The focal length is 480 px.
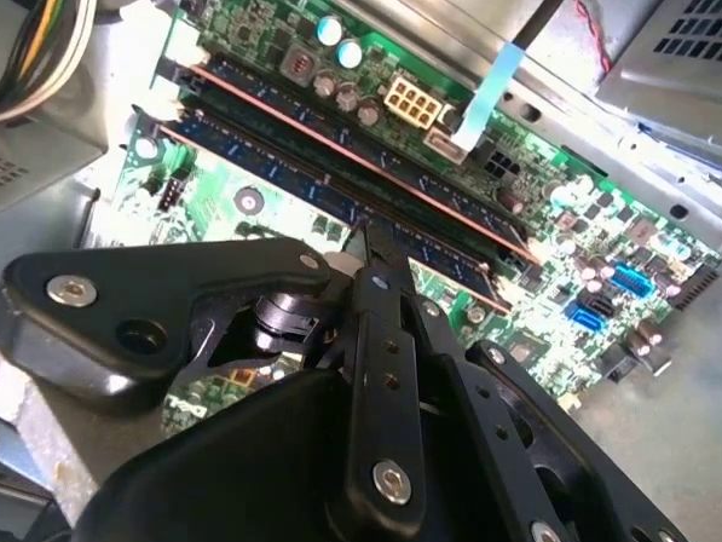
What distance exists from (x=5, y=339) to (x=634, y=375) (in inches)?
9.74

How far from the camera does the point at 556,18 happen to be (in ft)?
0.583

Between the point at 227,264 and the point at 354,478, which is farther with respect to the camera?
the point at 227,264

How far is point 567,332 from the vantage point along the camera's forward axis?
0.230 m

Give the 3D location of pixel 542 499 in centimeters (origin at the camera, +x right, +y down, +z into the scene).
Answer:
(2.7, 3.4, 7.1)

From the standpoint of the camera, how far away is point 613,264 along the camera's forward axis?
0.208 meters

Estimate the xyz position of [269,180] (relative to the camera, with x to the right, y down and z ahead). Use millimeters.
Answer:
(-31, -30, 160)

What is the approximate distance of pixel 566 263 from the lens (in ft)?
0.694

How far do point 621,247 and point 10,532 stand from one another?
286 millimetres

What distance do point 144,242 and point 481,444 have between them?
0.176 meters

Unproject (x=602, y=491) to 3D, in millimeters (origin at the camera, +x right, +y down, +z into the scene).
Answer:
(43, 39, 84)

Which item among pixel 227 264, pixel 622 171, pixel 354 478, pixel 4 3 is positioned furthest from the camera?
pixel 622 171

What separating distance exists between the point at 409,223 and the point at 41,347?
14.7cm

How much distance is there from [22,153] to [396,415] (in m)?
0.164

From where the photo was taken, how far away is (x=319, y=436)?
7.4 cm

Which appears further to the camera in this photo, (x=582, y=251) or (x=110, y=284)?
(x=582, y=251)

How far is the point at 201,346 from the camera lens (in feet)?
0.306

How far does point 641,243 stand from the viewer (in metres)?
0.204

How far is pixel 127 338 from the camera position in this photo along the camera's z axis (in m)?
0.069

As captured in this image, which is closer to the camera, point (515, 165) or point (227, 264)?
point (227, 264)

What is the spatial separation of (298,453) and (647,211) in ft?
0.630

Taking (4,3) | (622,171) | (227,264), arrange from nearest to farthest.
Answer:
(227,264), (4,3), (622,171)

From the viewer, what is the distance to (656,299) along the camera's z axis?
0.723 ft
